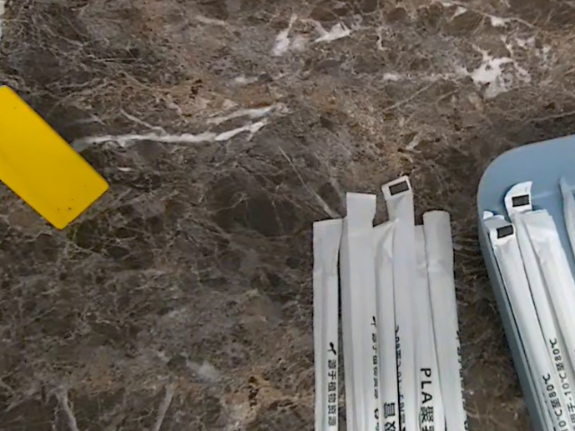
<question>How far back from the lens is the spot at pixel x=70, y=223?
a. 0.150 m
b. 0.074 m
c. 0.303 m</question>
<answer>c</answer>
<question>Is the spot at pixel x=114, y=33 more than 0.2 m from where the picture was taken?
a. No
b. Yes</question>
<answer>b</answer>
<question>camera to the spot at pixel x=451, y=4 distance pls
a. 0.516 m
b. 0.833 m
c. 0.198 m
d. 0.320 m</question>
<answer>d</answer>
